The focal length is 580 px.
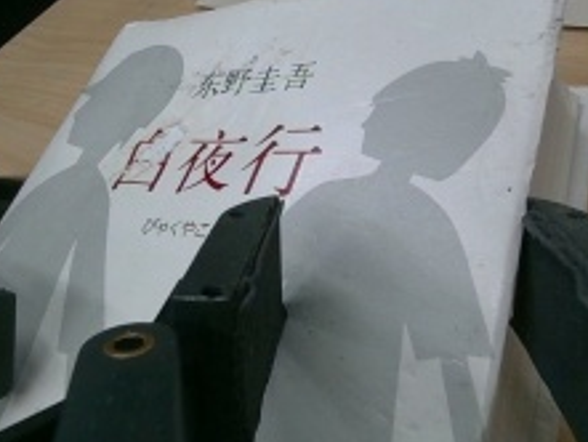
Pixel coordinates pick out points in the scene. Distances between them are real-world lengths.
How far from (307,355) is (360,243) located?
20 mm

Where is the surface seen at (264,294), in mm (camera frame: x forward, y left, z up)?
(80, 4, -10)

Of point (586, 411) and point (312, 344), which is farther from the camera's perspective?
point (312, 344)

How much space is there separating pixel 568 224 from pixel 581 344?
0.76 inches

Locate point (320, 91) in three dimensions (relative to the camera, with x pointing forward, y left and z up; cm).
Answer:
(12.6, -0.6, 2.8)

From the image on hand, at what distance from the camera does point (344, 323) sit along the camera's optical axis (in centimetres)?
9.1

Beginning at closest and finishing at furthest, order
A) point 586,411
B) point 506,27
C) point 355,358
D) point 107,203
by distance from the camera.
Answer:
point 586,411 → point 355,358 → point 506,27 → point 107,203

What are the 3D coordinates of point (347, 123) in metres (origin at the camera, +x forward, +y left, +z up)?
(0.114, -0.011, 0.019)

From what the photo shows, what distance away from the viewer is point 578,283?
68 mm

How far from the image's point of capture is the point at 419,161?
3.91 inches

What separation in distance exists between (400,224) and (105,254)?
0.074m

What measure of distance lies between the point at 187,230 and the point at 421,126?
0.175ft

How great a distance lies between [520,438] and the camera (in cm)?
9.5

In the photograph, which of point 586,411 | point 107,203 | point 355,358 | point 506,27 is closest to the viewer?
point 586,411

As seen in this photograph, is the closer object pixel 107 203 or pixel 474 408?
pixel 474 408

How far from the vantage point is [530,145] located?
0.092 metres

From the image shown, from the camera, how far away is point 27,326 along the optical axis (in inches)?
5.54

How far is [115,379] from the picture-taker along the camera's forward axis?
0.058 metres

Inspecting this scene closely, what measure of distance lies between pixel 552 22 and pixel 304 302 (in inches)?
2.73

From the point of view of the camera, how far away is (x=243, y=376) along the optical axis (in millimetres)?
69

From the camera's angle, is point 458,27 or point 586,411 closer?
point 586,411

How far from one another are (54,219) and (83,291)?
0.036m

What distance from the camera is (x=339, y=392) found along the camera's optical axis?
0.087 meters
